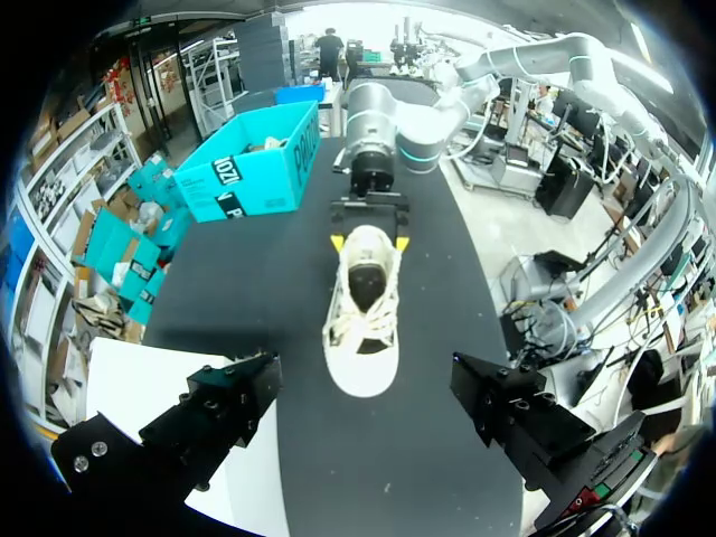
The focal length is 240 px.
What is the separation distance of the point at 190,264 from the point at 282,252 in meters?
0.22

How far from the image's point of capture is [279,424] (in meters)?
0.26

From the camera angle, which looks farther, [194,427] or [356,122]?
[356,122]

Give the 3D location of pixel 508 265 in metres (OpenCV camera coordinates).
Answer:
(0.709, -0.050, 1.018)

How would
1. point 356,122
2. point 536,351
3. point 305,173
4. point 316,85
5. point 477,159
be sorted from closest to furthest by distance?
point 356,122
point 305,173
point 536,351
point 316,85
point 477,159

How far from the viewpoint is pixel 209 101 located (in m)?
1.88

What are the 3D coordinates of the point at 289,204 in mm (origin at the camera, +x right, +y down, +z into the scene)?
(-163, -154, 474)

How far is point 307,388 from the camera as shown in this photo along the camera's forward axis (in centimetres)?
29.3

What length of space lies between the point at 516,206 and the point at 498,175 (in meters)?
0.34

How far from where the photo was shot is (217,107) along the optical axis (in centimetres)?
200.7

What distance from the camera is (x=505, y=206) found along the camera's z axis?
1752mm

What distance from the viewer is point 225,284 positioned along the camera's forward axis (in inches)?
15.00

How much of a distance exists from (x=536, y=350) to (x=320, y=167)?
1.16 meters

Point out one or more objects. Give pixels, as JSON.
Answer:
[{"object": "shoe", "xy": [364, 303]}]

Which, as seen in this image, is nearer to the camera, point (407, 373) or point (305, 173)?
point (407, 373)

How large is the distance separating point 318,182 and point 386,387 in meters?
0.49

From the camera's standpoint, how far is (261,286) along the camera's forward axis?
1.256 feet

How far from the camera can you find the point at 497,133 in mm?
1946
